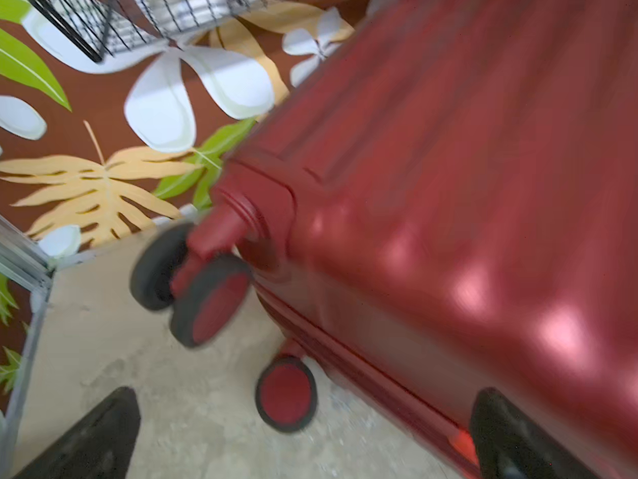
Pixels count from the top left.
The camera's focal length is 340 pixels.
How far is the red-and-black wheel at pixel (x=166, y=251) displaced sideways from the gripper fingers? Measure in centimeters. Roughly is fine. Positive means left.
+7
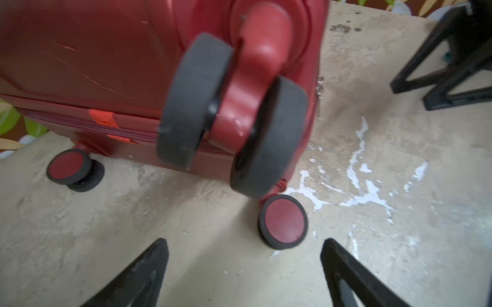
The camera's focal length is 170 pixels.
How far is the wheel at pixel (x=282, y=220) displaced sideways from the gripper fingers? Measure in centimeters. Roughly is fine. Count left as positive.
-4
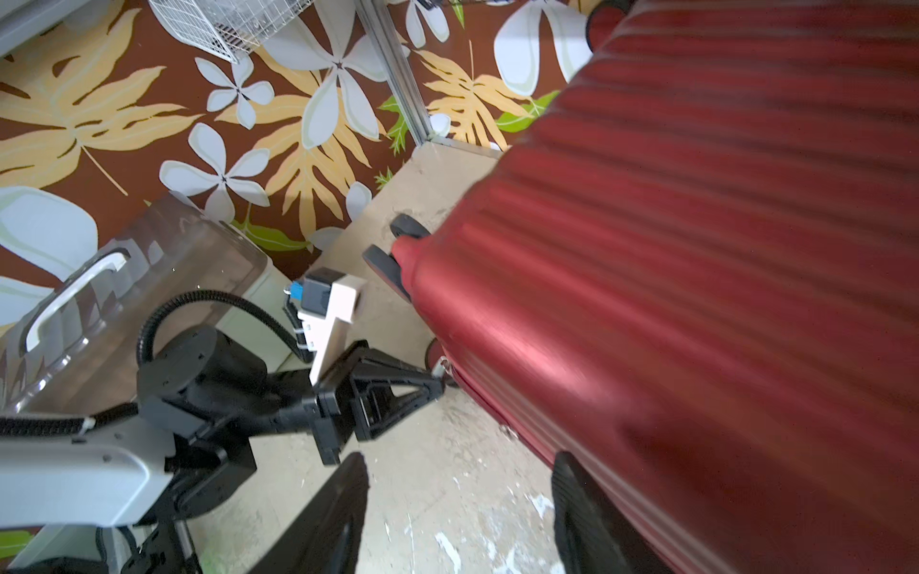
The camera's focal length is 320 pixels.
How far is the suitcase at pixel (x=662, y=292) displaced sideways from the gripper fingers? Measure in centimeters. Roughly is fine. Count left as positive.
-9
